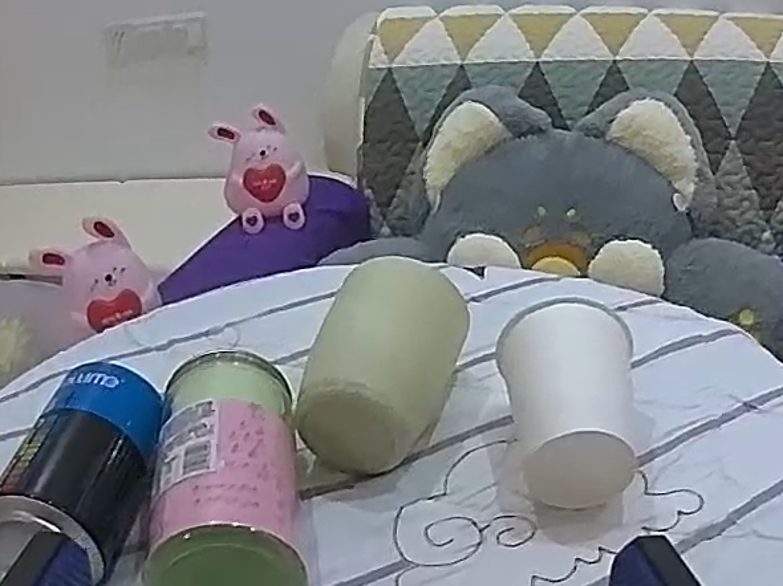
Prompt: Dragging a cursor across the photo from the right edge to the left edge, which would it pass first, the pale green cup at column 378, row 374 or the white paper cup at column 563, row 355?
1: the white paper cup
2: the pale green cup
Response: 1

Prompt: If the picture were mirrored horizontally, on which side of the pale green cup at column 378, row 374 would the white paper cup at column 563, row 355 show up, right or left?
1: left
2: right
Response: 1

